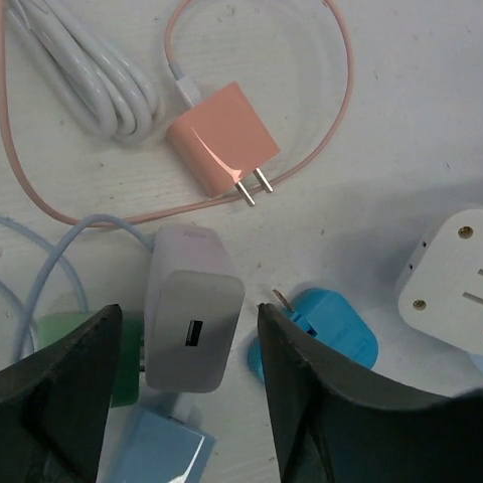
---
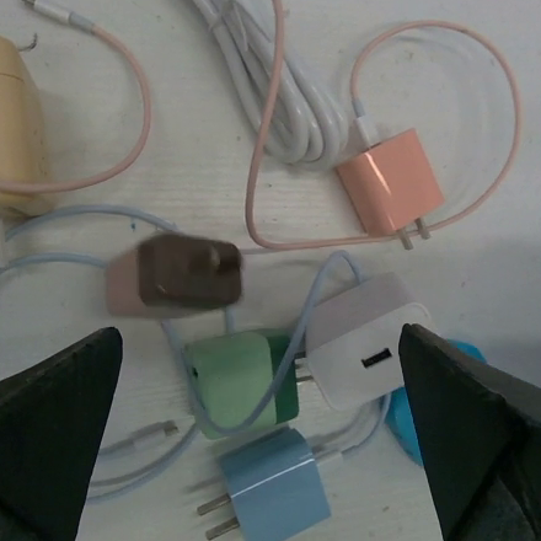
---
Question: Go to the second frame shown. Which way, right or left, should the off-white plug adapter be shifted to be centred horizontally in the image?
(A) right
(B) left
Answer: (B)

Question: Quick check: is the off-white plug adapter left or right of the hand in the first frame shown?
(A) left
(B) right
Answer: (B)

